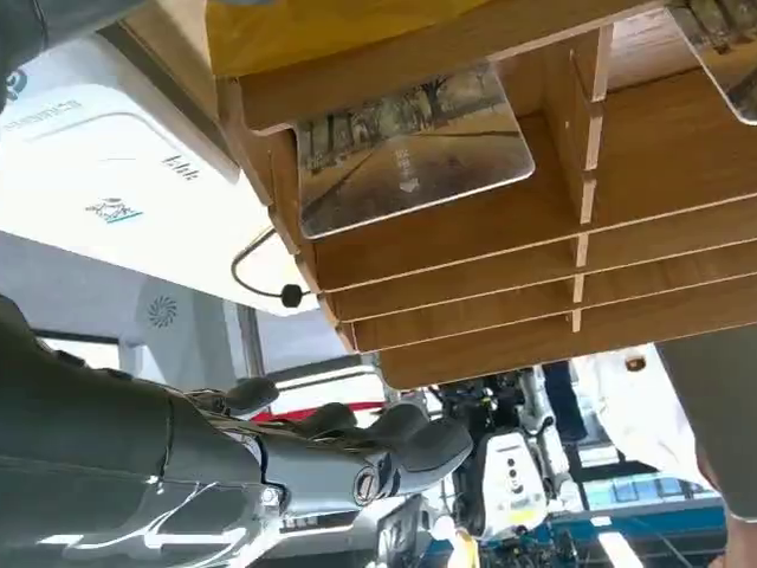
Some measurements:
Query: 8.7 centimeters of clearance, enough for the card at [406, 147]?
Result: yes
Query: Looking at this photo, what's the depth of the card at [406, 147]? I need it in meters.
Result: 0.13 meters
